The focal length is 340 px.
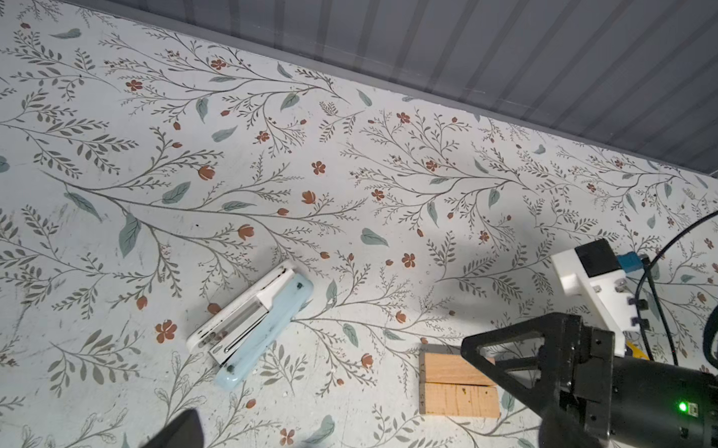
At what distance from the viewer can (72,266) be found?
292mm

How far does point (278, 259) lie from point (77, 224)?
0.174 m

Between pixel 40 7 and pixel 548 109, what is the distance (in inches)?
26.55

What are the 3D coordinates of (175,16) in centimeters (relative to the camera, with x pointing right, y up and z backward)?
(-24.1, 25.5, -46.4)

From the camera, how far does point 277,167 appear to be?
1.250 ft

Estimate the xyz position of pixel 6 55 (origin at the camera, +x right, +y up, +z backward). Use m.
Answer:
(-0.355, 0.159, -0.361)

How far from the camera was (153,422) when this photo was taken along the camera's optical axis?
258 millimetres

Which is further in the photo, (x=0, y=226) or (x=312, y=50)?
(x=312, y=50)

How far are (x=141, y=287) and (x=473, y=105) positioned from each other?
0.499 m

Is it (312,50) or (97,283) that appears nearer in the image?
(97,283)

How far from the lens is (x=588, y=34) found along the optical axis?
43.3 centimetres

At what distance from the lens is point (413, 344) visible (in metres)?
0.331

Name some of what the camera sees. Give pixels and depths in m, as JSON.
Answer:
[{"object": "pale stapler", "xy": [253, 321], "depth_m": 0.281}]

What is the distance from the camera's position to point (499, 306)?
0.373m

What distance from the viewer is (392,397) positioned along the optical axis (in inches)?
12.02

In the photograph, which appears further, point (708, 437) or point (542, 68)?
point (542, 68)

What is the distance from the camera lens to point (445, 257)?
0.383 metres

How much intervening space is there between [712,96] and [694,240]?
0.200 meters
